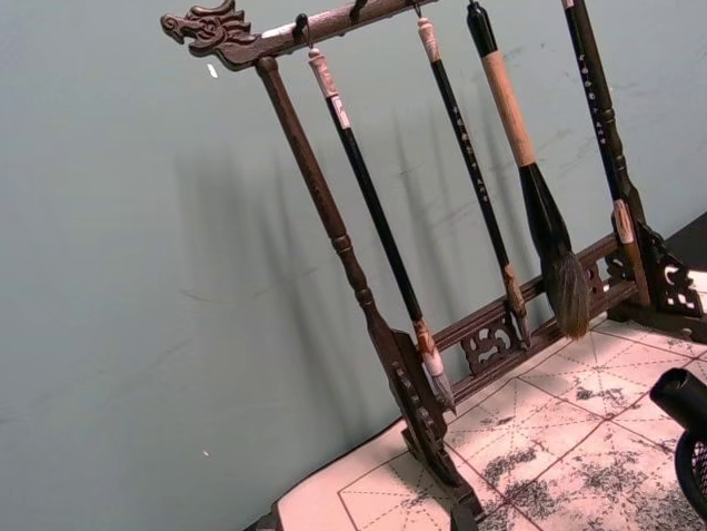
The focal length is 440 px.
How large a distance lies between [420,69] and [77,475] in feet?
1.430

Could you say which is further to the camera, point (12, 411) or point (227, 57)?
point (12, 411)

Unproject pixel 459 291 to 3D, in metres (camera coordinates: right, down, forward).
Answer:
(0.102, 0.025, 0.424)

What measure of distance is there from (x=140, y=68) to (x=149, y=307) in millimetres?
179

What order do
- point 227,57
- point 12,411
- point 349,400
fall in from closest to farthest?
point 227,57
point 12,411
point 349,400

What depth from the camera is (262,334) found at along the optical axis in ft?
1.215

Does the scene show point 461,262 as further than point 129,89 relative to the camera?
Yes

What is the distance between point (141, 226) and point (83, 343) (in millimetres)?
97

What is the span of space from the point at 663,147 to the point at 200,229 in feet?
1.644

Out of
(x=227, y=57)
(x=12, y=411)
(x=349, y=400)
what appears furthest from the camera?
(x=349, y=400)

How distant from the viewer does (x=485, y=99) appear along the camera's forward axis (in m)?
0.402

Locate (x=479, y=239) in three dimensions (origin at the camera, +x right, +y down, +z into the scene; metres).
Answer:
(0.123, -0.025, 0.426)

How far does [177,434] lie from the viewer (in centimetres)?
35.7

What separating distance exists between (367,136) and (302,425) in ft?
0.852

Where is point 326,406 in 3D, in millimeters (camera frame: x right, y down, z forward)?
(-24, 126, 394)

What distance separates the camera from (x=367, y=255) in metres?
0.389

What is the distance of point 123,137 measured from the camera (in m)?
0.320

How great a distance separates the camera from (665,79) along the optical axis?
476 millimetres

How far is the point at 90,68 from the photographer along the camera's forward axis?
309 millimetres

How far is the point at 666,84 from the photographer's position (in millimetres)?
477

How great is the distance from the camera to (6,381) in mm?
314

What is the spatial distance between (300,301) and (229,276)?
0.207 ft

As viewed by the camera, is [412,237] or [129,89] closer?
[129,89]
